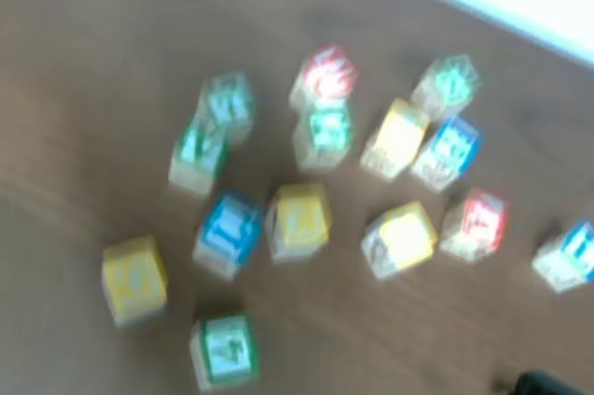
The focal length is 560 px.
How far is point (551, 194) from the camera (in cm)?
44.8
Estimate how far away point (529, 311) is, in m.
0.401
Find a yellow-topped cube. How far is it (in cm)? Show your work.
Location: (400, 237)
Endpoints: (385, 213), (411, 266)
Apparent span = sqrt((411 - 385)^2 + (266 - 213)^2) = 59 px
True span: about 3.8 cm
Depth = focal length * true span / apparent span = 560 * 3.8 / 59 = 36.1 cm
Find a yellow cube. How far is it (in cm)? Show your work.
Location: (133, 272)
Endpoints: (106, 289), (163, 270)
Apparent span = sqrt((163 - 106)^2 + (289 - 270)^2) = 60 px
True span: about 3.4 cm
Depth = focal length * true span / apparent span = 560 * 3.4 / 60 = 31.7 cm
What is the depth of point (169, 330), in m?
0.340
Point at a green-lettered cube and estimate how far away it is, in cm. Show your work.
Location: (220, 344)
Endpoints: (216, 318), (231, 385)
Apparent span = sqrt((231 - 216)^2 + (385 - 318)^2) = 69 px
True span: about 3.8 cm
Depth = focal length * true span / apparent span = 560 * 3.8 / 69 = 30.8 cm
